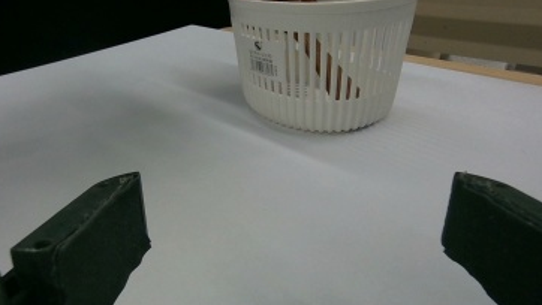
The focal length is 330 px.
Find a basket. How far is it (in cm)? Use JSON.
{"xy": [366, 81], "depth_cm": 24.9}
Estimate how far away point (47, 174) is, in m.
0.25
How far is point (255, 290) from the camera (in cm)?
15.7
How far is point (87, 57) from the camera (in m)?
0.52
